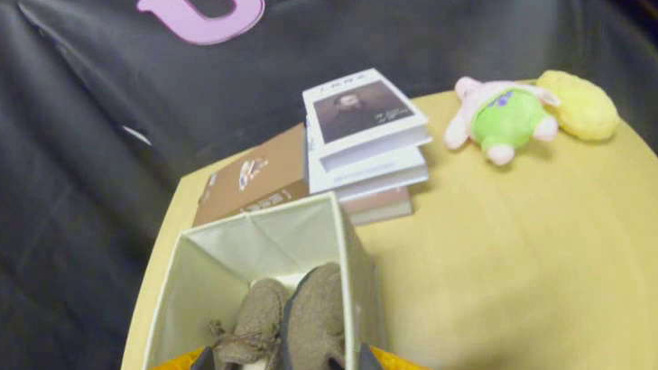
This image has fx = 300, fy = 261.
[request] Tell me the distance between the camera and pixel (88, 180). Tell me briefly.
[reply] Looks like 63 centimetres.
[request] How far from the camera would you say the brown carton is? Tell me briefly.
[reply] Around 54 centimetres.
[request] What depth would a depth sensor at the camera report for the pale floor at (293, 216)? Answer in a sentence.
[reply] I can't answer that: there isn't a pale floor in the photo.
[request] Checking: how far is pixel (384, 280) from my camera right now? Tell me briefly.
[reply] 36 centimetres from the camera.
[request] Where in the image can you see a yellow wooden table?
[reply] (545, 265)
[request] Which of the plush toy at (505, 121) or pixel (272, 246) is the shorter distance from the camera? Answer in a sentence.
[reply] That would be pixel (272, 246).
